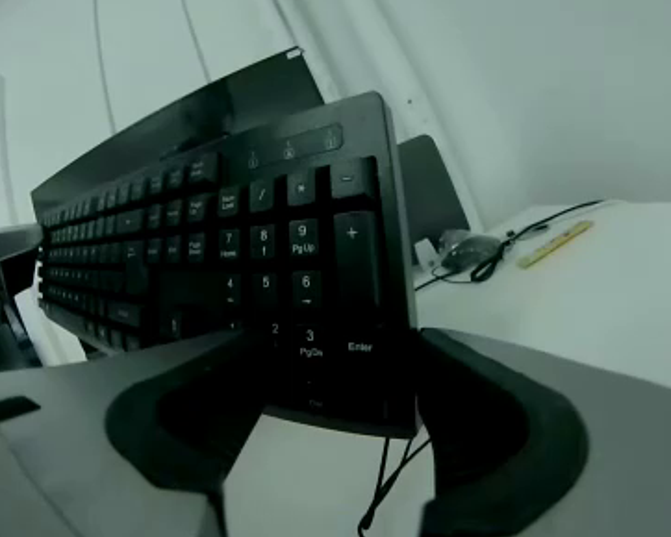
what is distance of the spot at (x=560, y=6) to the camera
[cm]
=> 23.9
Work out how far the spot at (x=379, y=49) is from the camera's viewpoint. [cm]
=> 51.7
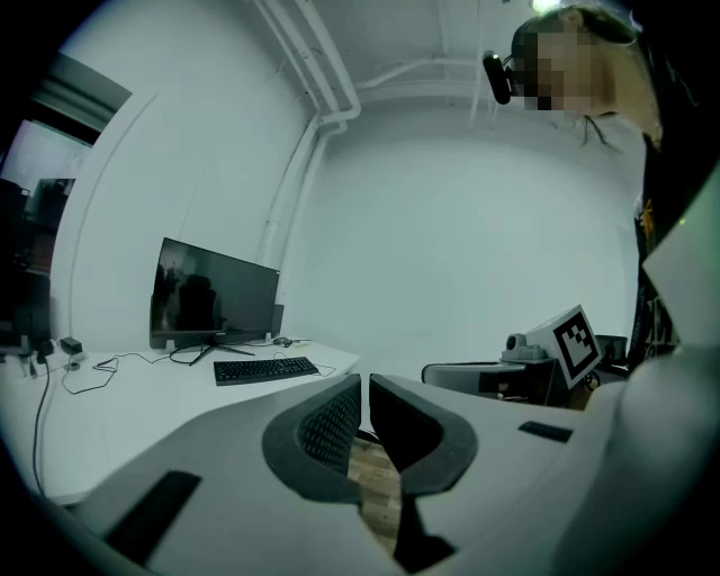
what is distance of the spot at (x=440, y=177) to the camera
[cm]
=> 112.7
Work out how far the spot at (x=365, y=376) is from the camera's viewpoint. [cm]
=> 113.5
